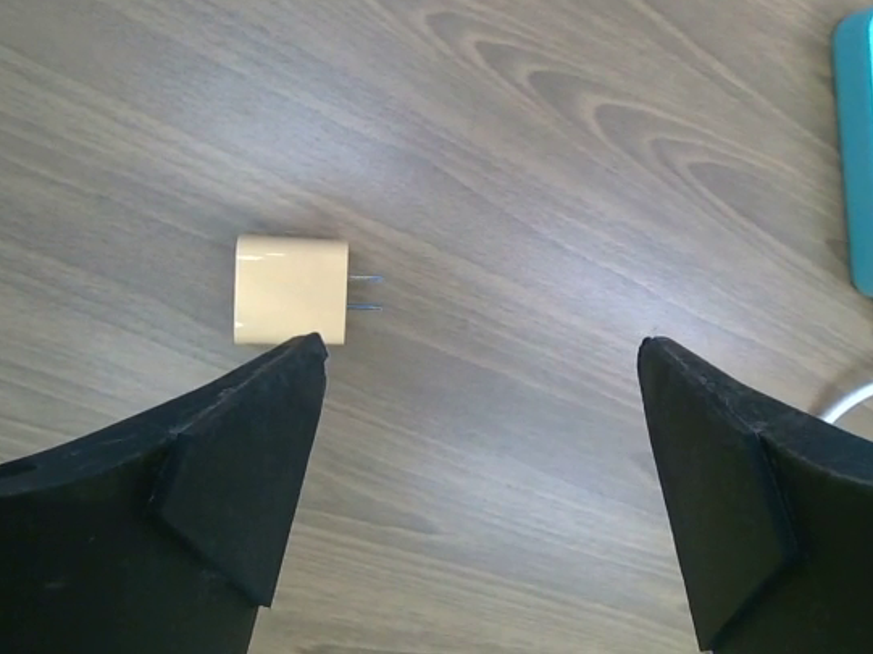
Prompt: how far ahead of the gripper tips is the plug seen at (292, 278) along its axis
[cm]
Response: About 7.1 centimeters

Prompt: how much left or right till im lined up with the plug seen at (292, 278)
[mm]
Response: 76 millimeters to the left

